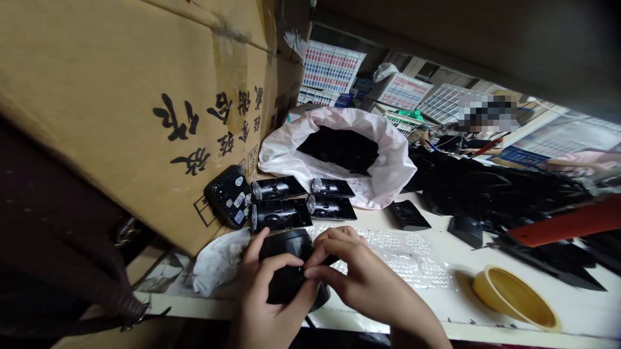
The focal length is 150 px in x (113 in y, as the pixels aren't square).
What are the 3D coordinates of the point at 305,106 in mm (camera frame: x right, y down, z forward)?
(-12, -255, 444)

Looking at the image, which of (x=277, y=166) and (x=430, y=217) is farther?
(x=430, y=217)

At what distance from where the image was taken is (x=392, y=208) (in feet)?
1.417

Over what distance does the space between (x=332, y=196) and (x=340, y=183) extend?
0.091 m

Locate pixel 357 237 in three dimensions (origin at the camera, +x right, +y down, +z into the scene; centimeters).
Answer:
(6.6, 11.7, 20.8)

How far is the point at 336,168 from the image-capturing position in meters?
0.569

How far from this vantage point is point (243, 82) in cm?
18.3

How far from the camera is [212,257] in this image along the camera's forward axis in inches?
8.88

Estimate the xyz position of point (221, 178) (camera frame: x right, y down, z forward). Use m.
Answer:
(-0.117, 0.011, 0.205)

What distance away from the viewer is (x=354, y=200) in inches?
17.46

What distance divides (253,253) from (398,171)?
391 mm

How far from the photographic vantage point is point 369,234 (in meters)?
0.359

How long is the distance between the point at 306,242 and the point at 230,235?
132 millimetres

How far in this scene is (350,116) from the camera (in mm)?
329

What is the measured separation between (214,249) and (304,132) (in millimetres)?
334

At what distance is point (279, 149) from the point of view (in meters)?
0.376

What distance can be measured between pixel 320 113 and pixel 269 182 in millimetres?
238

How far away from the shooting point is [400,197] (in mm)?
547

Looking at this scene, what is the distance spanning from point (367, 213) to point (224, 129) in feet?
1.347
